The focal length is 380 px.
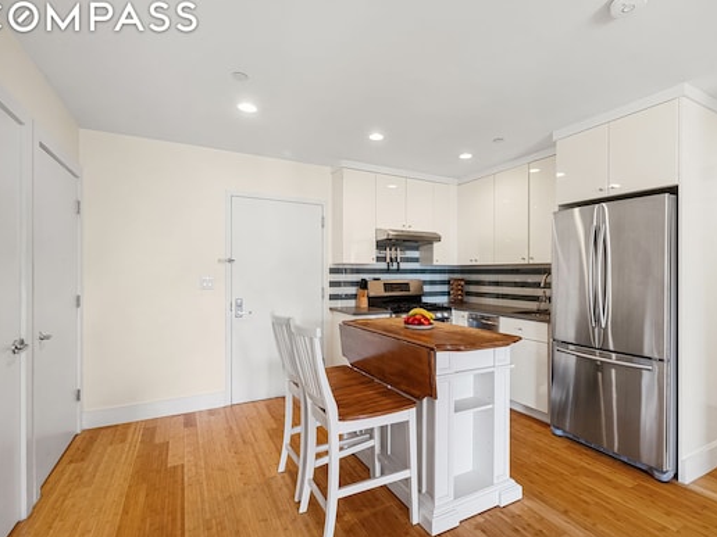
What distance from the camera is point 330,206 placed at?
4.30m

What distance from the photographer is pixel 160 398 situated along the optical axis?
3.56m

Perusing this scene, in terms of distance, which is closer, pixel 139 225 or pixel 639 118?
pixel 639 118

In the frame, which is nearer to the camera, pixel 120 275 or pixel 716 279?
pixel 716 279

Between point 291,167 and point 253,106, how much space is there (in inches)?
53.0

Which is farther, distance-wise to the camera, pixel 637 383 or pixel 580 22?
pixel 637 383

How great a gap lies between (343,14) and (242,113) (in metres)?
1.40

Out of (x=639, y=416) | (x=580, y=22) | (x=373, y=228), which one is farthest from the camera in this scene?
(x=373, y=228)

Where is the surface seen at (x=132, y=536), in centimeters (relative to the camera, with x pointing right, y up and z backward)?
(-110, -133, -197)

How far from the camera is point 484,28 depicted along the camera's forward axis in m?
1.77

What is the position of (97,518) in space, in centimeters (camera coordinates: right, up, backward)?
(-137, -133, -214)

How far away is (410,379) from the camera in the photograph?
200 cm

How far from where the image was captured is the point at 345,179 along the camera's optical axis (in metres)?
4.02

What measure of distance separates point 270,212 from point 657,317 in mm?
3418

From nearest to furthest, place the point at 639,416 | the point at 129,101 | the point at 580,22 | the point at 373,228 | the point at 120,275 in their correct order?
the point at 580,22
the point at 639,416
the point at 129,101
the point at 120,275
the point at 373,228

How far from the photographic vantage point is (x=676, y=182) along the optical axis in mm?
2179

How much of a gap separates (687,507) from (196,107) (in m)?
3.99

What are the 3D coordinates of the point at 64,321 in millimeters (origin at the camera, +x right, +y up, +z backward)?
(-2084, -380, -2915)

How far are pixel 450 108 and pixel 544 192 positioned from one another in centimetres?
137

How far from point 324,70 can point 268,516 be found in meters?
2.51

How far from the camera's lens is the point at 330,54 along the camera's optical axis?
208cm

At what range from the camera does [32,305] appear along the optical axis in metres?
2.28

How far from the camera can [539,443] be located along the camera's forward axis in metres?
2.77
